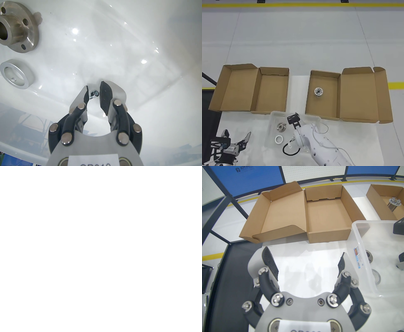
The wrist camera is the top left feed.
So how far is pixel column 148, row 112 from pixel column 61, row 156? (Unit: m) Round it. 0.18 metres.
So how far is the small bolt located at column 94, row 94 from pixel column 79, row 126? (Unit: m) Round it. 0.07 metres.
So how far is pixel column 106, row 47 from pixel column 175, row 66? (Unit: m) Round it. 0.10 metres.
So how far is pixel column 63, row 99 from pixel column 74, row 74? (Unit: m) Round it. 0.07 metres.
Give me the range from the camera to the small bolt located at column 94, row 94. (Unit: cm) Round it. 14 centimetres.
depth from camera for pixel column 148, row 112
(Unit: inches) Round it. 7 inches.
